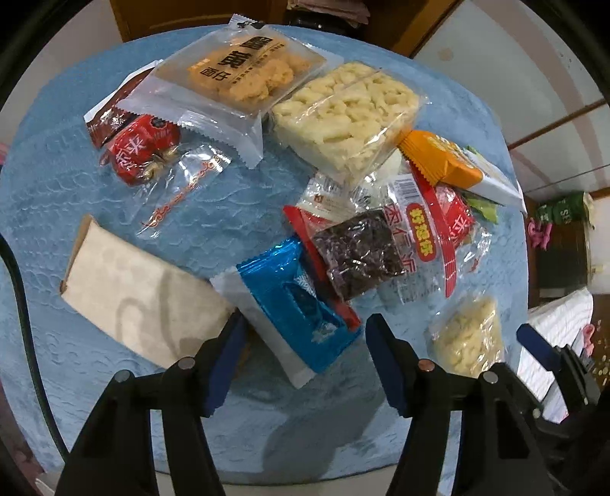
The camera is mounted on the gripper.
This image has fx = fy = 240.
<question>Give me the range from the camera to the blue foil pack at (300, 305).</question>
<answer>10.5 cm.</answer>
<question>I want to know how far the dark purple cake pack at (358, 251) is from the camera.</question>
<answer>11.1 cm.</answer>
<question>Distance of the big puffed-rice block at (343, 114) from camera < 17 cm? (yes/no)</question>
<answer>Yes.</answer>
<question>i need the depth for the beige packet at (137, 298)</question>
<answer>10.4 cm.</answer>
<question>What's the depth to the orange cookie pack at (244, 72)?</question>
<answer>9.7 cm.</answer>
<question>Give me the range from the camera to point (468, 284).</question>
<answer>15.4 cm.</answer>
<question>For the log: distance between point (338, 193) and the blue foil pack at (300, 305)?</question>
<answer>6.4 cm.</answer>
